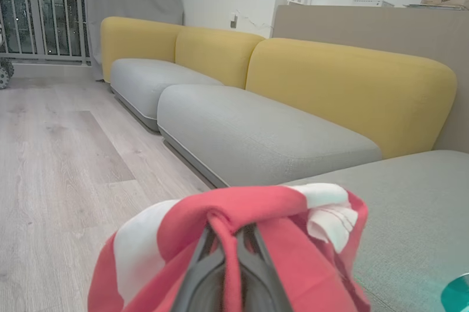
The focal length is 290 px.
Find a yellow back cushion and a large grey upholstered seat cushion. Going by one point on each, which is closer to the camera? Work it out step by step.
Yellow back cushion: at (380, 92), depth ~ 121.0 cm
Large grey upholstered seat cushion: at (255, 140), depth ~ 104.4 cm
Compare the depths: 104.4 < 121.0
Closer: large grey upholstered seat cushion
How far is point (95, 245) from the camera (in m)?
0.92
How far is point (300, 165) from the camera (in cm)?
93.1
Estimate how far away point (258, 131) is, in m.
1.08
